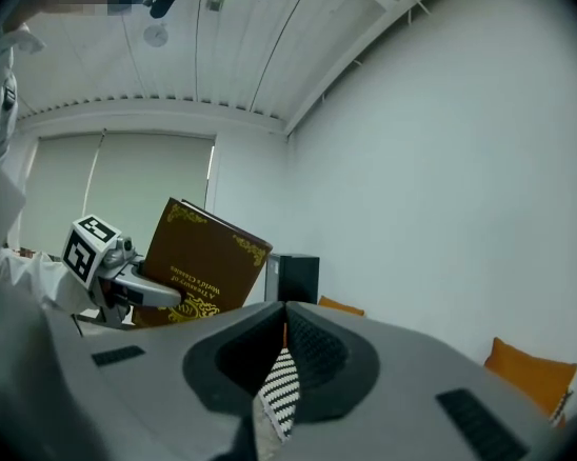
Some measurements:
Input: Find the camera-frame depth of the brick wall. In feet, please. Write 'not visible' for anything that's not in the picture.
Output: not visible
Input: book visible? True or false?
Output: true
